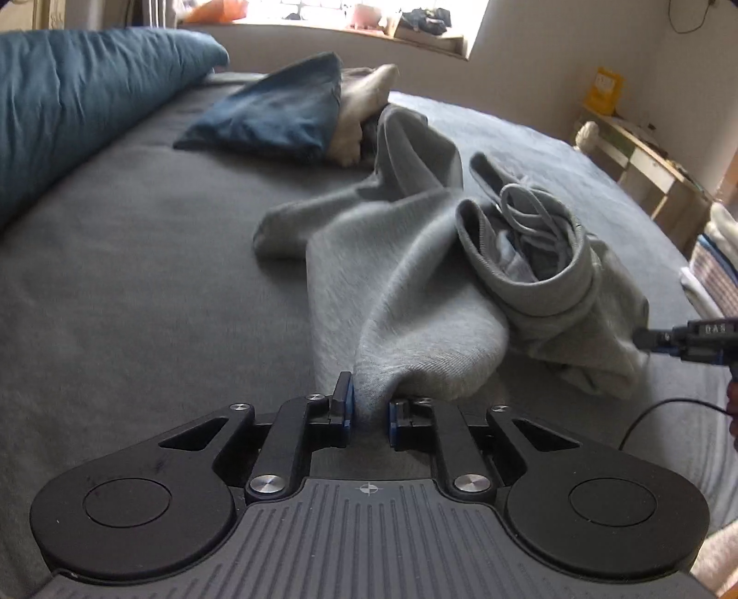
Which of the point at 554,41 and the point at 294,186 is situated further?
the point at 554,41

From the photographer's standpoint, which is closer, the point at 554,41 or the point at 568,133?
the point at 554,41

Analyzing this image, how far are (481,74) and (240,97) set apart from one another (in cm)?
142.5

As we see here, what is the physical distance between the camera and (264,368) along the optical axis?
235 millimetres

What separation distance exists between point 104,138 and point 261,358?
0.468m

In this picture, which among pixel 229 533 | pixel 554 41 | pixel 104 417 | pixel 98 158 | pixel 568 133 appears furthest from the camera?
pixel 568 133

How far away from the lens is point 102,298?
23.8 centimetres

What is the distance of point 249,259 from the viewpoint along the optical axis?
30.5 centimetres

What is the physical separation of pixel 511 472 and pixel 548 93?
6.596ft

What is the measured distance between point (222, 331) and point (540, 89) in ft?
6.324

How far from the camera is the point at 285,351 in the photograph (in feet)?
0.813

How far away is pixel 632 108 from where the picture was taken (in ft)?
4.347

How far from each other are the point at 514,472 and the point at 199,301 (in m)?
0.264

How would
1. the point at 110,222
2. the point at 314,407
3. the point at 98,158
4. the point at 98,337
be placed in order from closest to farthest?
1. the point at 314,407
2. the point at 98,337
3. the point at 110,222
4. the point at 98,158

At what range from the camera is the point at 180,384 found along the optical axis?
20.7cm

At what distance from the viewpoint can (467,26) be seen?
121.5 centimetres

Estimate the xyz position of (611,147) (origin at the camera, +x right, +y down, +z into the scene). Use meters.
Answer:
(1.188, -0.767, 1.278)

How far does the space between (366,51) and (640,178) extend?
1.394 metres

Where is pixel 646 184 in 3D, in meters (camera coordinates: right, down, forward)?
(1.262, -0.539, 1.141)

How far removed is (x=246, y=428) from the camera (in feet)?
0.274

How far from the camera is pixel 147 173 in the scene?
0.380 meters

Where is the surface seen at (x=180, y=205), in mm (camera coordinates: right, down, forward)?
(-221, -112, 345)

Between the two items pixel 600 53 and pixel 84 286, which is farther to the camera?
pixel 600 53
